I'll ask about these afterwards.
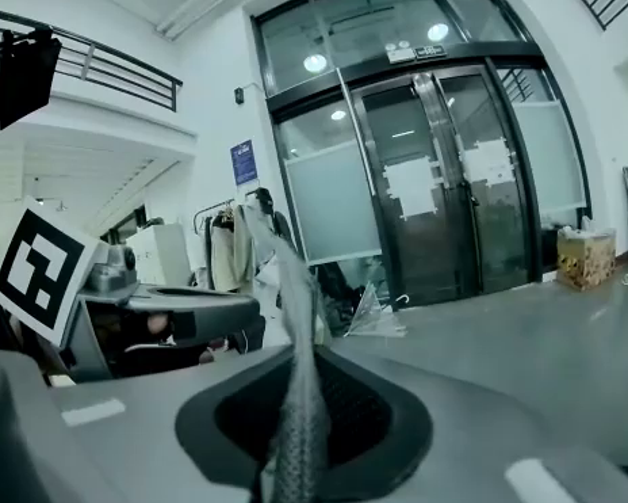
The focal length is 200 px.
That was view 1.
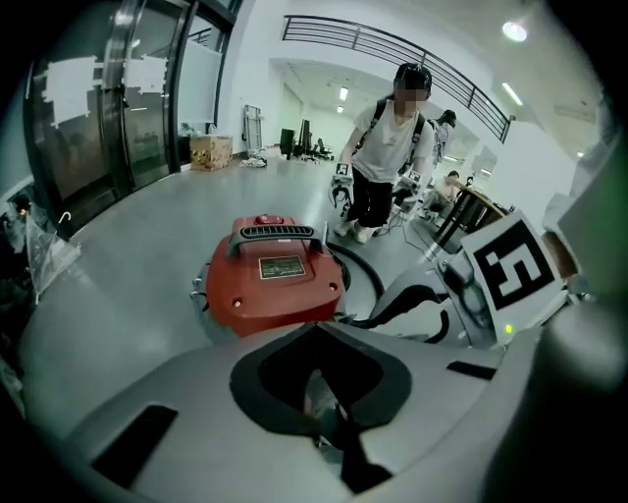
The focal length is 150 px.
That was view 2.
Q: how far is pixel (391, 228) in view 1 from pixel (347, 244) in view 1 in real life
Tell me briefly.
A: Straight line: 0.51 m.
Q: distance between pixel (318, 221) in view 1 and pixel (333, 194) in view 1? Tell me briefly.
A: About 0.35 m.
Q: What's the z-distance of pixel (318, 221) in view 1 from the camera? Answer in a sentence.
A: The depth is 2.30 m.
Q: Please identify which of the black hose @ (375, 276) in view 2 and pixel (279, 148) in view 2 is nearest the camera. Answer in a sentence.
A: The black hose @ (375, 276) in view 2 is closer to the camera.
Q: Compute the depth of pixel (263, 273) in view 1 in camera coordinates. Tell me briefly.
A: 1.77 m or so.
